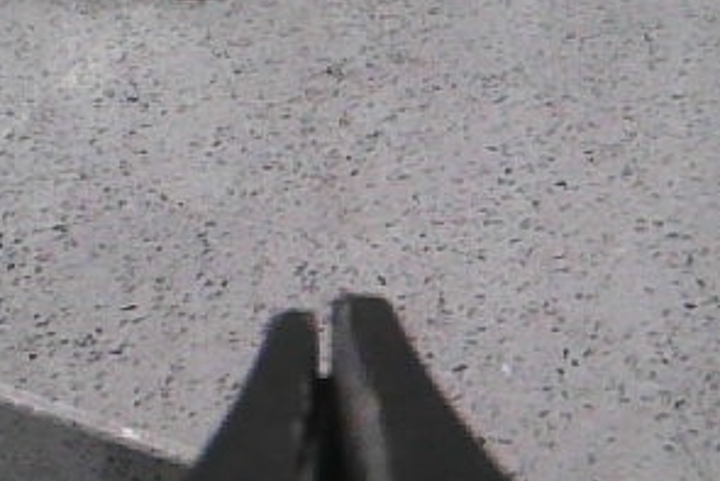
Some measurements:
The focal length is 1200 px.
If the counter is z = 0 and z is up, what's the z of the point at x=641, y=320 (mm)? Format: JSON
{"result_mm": 0}
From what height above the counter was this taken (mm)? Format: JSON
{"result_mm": 220}
